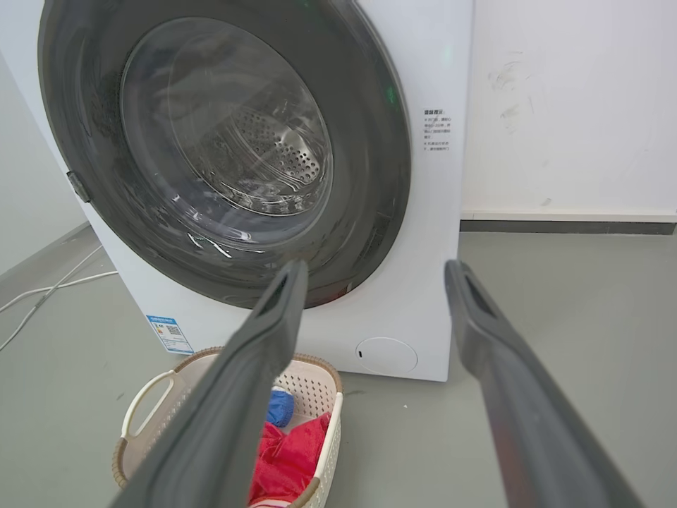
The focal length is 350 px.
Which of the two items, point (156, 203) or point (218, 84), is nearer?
point (218, 84)

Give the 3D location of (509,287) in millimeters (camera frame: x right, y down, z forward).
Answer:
(442, 87, 867)

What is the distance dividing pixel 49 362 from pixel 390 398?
0.840 meters

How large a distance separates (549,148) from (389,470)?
0.878 metres

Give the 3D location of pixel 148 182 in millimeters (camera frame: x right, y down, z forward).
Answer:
(-285, -108, 544)

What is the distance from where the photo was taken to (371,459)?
0.583 metres

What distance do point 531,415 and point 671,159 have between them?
3.886 feet

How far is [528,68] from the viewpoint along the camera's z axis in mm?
810

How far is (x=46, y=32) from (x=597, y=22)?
3.349ft

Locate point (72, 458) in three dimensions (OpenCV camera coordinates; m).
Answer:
(-0.491, 0.380, 0.666)

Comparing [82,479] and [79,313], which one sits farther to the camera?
[79,313]

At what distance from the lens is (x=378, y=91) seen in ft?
1.093

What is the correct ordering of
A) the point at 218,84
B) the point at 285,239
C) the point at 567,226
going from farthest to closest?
the point at 567,226 > the point at 285,239 > the point at 218,84

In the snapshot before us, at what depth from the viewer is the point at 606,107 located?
31.87 inches

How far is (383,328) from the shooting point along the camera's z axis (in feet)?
1.954

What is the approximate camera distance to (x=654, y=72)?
2.437 feet

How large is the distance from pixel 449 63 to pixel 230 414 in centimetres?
38.2

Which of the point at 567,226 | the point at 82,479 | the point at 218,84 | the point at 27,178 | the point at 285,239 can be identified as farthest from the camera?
the point at 27,178

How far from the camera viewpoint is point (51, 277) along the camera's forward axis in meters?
1.215

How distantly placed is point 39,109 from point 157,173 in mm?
168

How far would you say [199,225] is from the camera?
576 millimetres

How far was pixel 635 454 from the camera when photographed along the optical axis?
511 mm

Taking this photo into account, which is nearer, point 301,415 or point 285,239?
point 285,239
